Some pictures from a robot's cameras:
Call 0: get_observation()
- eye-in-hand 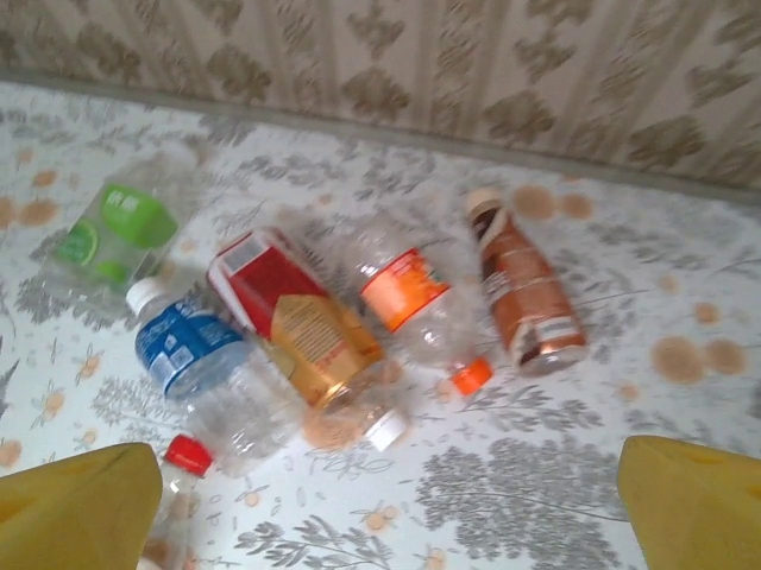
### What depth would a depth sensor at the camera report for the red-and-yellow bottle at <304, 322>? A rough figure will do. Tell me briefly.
I'd say 32 centimeters.

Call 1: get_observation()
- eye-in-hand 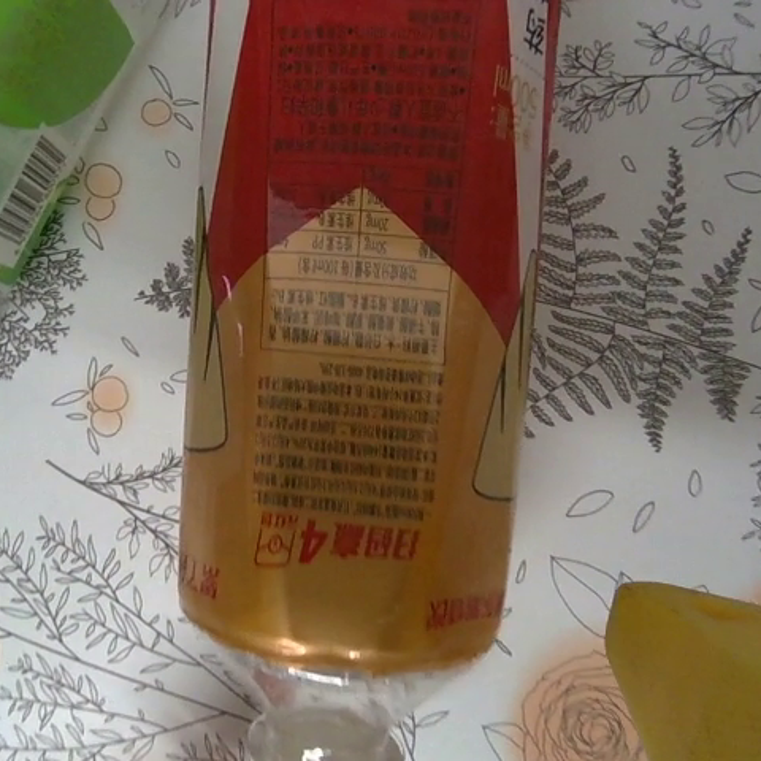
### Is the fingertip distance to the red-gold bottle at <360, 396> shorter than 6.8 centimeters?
Yes

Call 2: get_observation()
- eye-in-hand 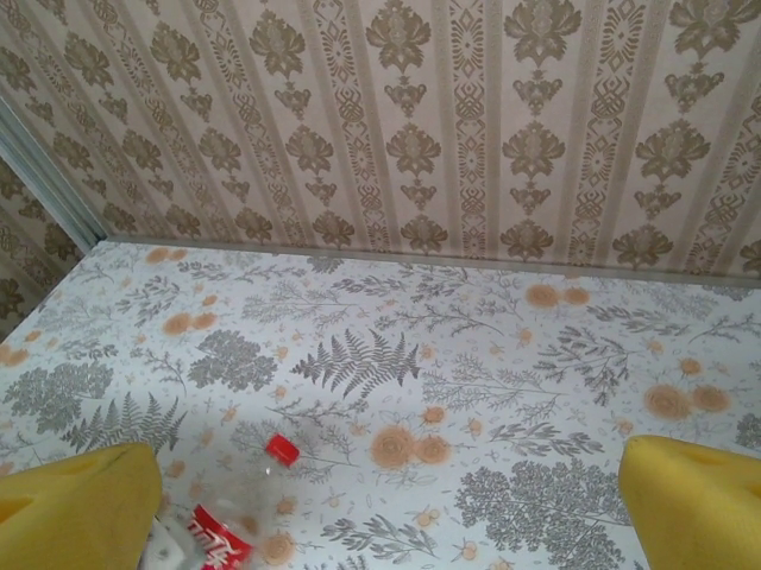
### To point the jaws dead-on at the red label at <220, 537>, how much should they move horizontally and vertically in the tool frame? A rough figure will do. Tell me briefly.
I'd say 14 centimeters left and 28 centimeters down.

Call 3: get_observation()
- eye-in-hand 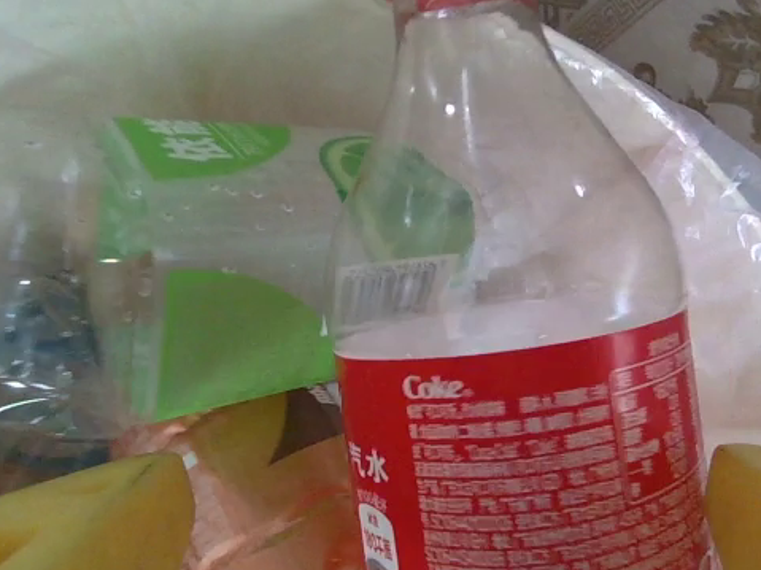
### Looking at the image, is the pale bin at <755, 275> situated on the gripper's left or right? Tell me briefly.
The pale bin at <755, 275>? right.

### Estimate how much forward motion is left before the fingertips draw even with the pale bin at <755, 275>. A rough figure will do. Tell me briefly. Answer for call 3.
7 centimeters more.

